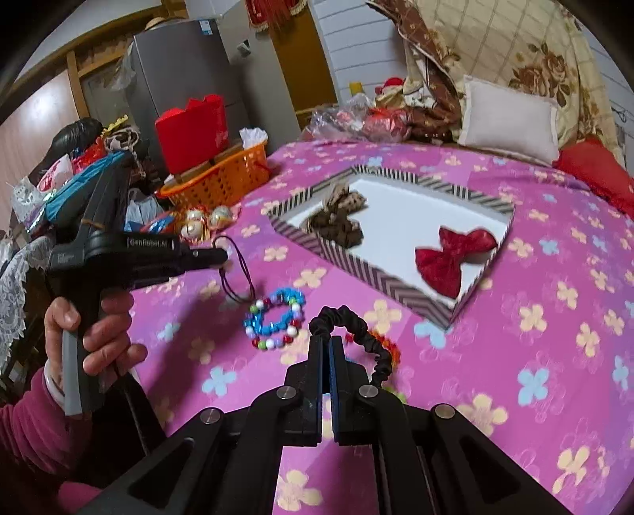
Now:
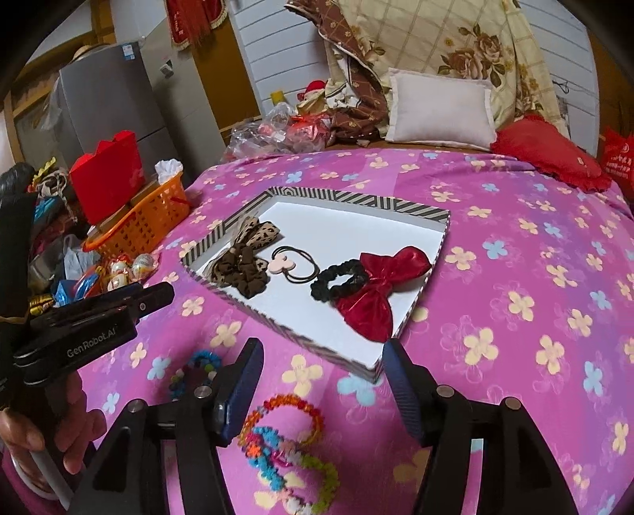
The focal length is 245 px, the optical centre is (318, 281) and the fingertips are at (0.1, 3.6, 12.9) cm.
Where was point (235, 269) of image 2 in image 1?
[328, 225]
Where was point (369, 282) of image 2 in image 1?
[446, 249]
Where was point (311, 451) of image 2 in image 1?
[385, 381]
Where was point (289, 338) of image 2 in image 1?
[376, 282]
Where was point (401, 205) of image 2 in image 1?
[475, 196]
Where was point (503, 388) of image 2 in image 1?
[549, 355]
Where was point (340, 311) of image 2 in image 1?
[419, 267]
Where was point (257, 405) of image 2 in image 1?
[340, 334]
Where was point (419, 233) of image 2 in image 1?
[488, 222]
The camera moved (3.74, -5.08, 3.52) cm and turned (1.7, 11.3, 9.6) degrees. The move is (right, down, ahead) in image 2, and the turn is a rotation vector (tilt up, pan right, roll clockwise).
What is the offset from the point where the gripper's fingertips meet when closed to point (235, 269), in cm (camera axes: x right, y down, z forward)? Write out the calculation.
Match in image 1: (328, 225)
Lens distortion: small
With the camera's turn undone = (328, 225) rotated by (-1.7, -11.3, -9.6) degrees = (271, 235)
Shift in x = 271 - 235 = 36 px
Pixels from centre = 271 - 318 = -47 px
Depth = (focal length * move right - pixels from centre * move ahead) / shift = (245 * 3.74 - (-47) * 3.52) / 36 = (916.3 - (-165.44)) / 36 = 1081.74 / 36 = 30.0 cm
Right of the camera ~ -10.7 cm
Down from the camera ~ -1.5 cm
Offset = (right, down, depth) - fingertips = (-10.7, -1.5, 30.0) - (0.1, 3.6, 12.9) = (-10.8, -5.1, 17.1) cm
Between the fingers? no
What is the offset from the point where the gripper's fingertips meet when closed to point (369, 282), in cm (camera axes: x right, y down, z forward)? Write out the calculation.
Match in image 1: (446, 249)
Lens distortion: too large to triangulate
Estimated depth ~ 23.9 cm
Right of the camera = (x - centre x) * depth / focal length = (369 - 318) * 23.9 / 245 = 5.0 cm
Down from the camera = (y - centre y) * depth / focal length = (282 - 281) * 23.9 / 245 = 0.1 cm
Offset = (right, down, depth) - fingertips = (5.0, 0.1, 23.9) - (0.1, 3.6, 12.9) = (4.9, -3.5, 11.0) cm
Between the fingers? no
